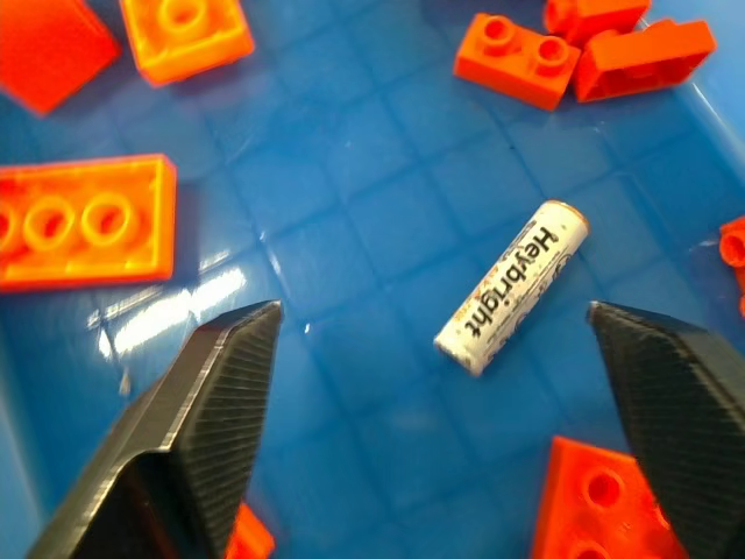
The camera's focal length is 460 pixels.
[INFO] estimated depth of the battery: 12 cm
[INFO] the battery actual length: 5 cm
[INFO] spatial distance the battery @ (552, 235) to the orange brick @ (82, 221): 12 cm
